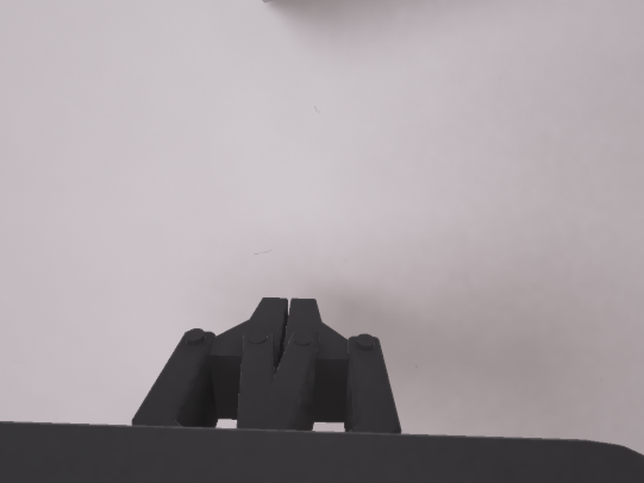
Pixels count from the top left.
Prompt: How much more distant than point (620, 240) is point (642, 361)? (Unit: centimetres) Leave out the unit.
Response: 2.6

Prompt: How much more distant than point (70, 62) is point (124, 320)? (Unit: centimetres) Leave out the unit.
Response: 4.1

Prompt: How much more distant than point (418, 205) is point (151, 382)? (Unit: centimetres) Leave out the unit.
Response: 3.6

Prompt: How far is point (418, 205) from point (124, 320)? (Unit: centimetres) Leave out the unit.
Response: 12.0

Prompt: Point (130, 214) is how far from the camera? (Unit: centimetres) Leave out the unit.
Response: 12.7

